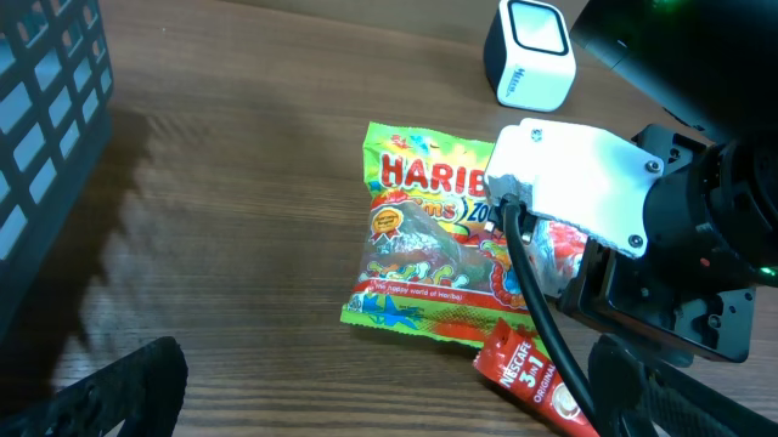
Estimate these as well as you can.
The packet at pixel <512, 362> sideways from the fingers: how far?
Just about 6.9 centimetres to the right.
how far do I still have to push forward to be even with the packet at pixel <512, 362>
About 9.4 centimetres along the axis.
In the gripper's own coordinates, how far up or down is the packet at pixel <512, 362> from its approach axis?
It's 9.9 centimetres down in the gripper's frame.
